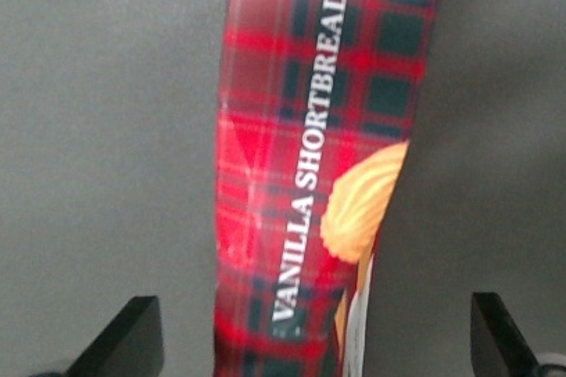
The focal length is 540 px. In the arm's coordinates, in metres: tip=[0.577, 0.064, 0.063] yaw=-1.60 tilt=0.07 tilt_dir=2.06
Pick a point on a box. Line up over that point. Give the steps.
Box: at (321, 132)
Going straight down, the gripper lands at: (312, 298)
Gap right in the image ≈ 0.010 m
Gap up in the image ≈ 0.062 m
Image right, in the arm's axes = (cos(yaw), sin(yaw)) = (cos(-1.60), sin(-1.60)) = (-0.029, -1.000)
Image up, in the arm's axes = (-sin(yaw), cos(yaw)) = (1.000, -0.029)
Move = gap right · image right + gap up · image up = 0.010 · (-0.029, -1.000) + 0.062 · (1.000, -0.029) = (0.062, -0.012) m
Goal = tip + move = (0.577, 0.064) + (0.062, -0.012) = (0.639, 0.052) m
Length of the move = √(0.062² + (-0.012)²) = 0.063 m
Lined up already (within 0.02 m)? 0.063 ≥ 0.02, so no
